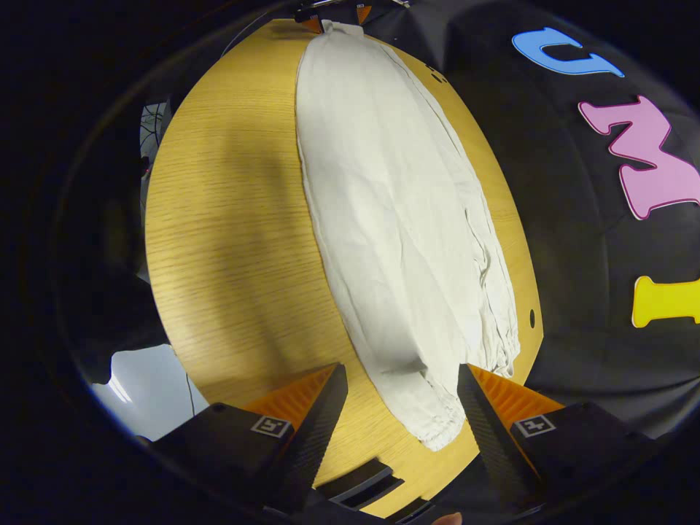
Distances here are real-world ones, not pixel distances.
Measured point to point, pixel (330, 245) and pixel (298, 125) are 12 cm apart.
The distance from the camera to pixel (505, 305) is 32 cm.
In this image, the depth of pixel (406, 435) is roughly 15 cm.
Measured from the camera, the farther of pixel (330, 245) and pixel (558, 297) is pixel (558, 297).
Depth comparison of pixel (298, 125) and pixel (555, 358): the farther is pixel (555, 358).
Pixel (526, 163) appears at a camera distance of 48 cm.
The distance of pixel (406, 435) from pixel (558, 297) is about 66 cm.
